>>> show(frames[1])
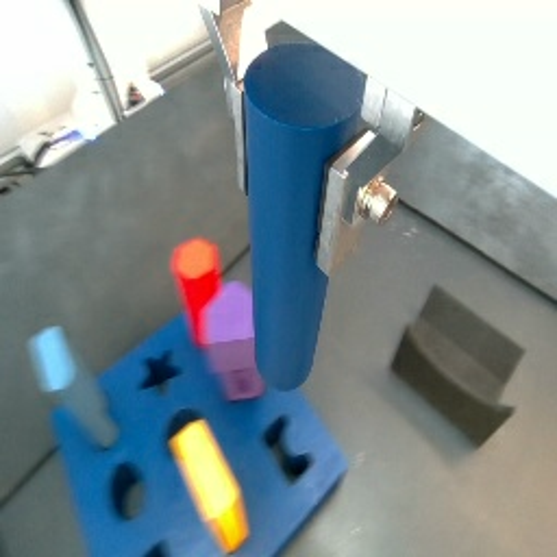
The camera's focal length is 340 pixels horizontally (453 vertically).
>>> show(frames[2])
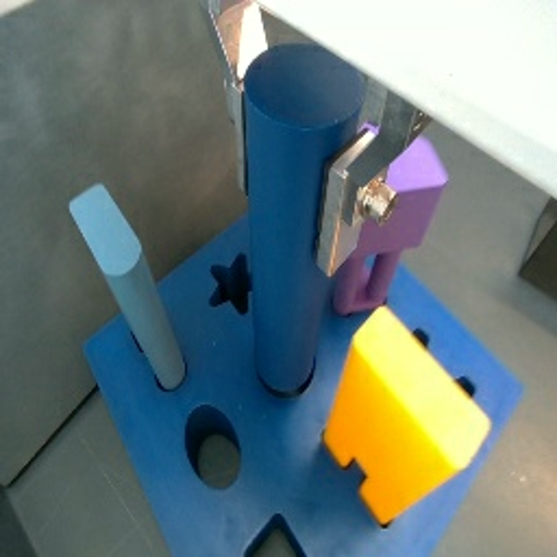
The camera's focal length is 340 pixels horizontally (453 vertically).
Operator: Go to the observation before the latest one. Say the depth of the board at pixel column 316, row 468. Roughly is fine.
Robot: 34 cm
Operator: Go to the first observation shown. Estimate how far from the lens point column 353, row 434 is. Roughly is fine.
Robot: 40 cm
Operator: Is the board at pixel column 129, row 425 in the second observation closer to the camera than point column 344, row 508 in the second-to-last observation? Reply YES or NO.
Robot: YES
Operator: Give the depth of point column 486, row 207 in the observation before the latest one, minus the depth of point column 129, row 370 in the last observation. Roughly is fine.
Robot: 28 cm
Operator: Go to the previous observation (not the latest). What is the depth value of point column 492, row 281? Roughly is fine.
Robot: 51 cm
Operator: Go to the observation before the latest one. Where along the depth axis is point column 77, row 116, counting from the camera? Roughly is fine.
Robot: 58 cm
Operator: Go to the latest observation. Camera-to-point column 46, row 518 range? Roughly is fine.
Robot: 25 cm
